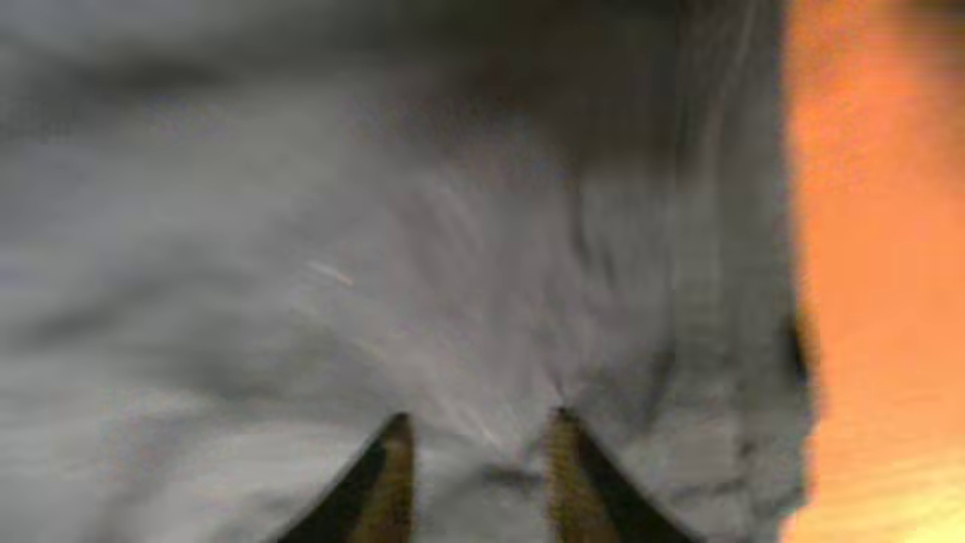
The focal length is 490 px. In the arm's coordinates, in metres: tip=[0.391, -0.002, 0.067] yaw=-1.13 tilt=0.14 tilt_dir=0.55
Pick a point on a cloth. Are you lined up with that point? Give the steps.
Cloth: pixel (377, 227)
Going straight down, the gripper lands at: (482, 305)
Offset right in the image ≈ -0.036 m
Offset up in the image ≈ 0.028 m
Image right, in the arm's axes = (cos(yaw), sin(yaw)) = (cos(-1.13), sin(-1.13)) = (0.427, -0.904)
Image up, in the arm's axes = (-sin(yaw), cos(yaw)) = (0.904, 0.427)
Move = offset right × image right + offset up × image up = -0.036 × (0.427, -0.904) + 0.028 × (0.904, 0.427) = (0.010, 0.044) m
Target = tip + move = (0.391, -0.002) + (0.010, 0.044) = (0.401, 0.042) m
Length of the move = √(0.010² + 0.044²) = 0.045 m
Lined up (within 0.02 m)? 0.045 ≥ 0.02, so no
